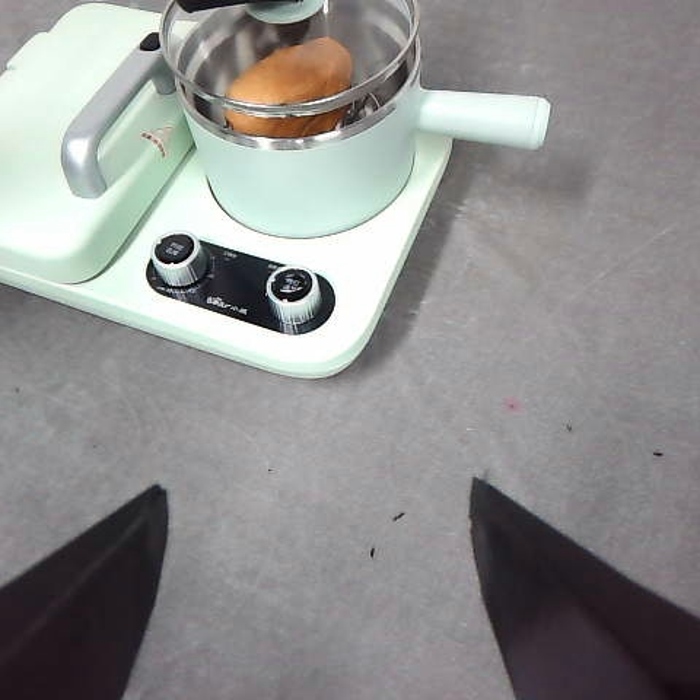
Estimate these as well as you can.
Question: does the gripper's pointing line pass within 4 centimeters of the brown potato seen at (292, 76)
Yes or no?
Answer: no

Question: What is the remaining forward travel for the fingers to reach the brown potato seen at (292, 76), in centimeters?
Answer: Roughly 34.4 centimeters.

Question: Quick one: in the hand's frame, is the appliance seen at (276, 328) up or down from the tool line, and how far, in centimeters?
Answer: The up/down move of the end effector in its own frame that lines it up with the appliance seen at (276, 328) is 6.7 centimeters down.

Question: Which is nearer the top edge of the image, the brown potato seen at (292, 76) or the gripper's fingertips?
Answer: The brown potato seen at (292, 76) is nearer the top of the image than the gripper's fingertips.

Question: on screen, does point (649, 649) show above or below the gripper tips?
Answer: Point (649, 649) appears below the gripper tips in the picture.

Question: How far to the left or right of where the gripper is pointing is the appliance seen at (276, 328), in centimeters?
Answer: That's 2.5 centimeters to the left.

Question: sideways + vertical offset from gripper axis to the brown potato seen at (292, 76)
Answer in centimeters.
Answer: The gripper should go 1.4 centimeters to the left and 8.1 centimeters up.

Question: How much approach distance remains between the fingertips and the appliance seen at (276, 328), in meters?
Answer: About 0.287 meters along the axis.

